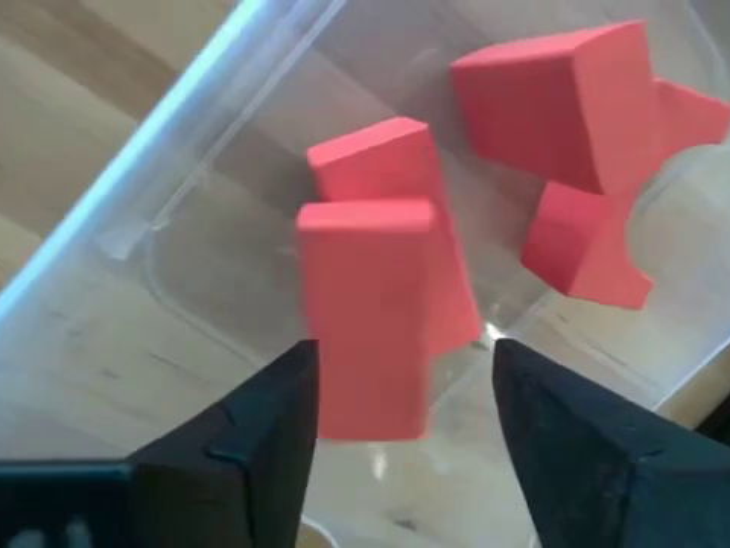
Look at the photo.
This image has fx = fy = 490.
**Question:** Compare the depth of the spot at pixel (265, 186) and the red block near (371, 311); which is closer to the camera? Tell me briefly.
**Answer:** the red block near (371, 311)

**Question:** Depth reading at the spot at pixel (507, 244)? Tell me briefly.
**Answer:** About 17.2 centimetres.

**Question:** For my depth test, please say which of the spot at pixel (123, 82) and the spot at pixel (668, 318) is the farther object. Tell me briefly.
**Answer:** The spot at pixel (668, 318), I'd say.

**Question:** The spot at pixel (384, 285) — depth? Answer in a sentence.
**Answer:** It's 11.1 centimetres away.

**Question:** Estimate the distance that separates the spot at pixel (265, 186) and the red block near (371, 311). Tell me briefly.
**Answer:** ~6.1 centimetres

**Question:** How far into the scene is the spot at pixel (437, 302), counting from the camera? Tell me briefly.
**Answer:** 13.2 centimetres, roughly.

**Question:** Let me know the depth of the spot at pixel (148, 81). Tell me briefly.
**Answer:** 13.6 centimetres, roughly.

**Question:** The spot at pixel (123, 82) and the spot at pixel (668, 318): distance? Answer in a sentence.
**Answer:** My estimate is 21.1 centimetres.

